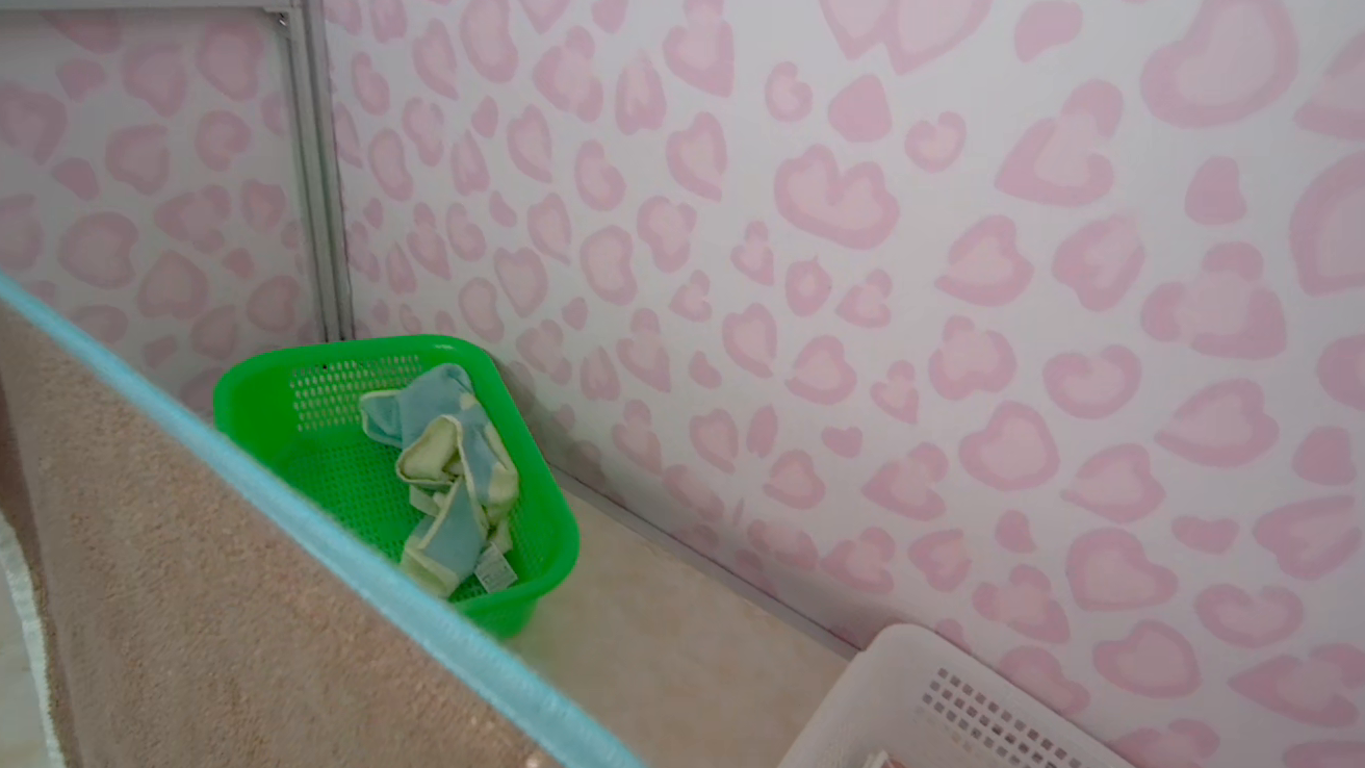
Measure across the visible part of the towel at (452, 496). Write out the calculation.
Actual size ≈ 20.9 cm
Edges: (420, 377), (473, 570)
Size in pixels = √((473 - 420)² + (570 - 377)²) = 200 px
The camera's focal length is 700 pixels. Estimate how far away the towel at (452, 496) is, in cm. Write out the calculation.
Distance = focal length × actual size / size in pixels = 700 × 20.9 / 200 = 73.1 cm
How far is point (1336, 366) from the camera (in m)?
0.426
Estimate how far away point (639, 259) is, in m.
0.660
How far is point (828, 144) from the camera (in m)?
0.532
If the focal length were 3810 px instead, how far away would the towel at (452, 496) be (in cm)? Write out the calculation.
Distance = focal length × actual size / size in pixels = 3810 × 20.9 / 200 = 398.1 cm
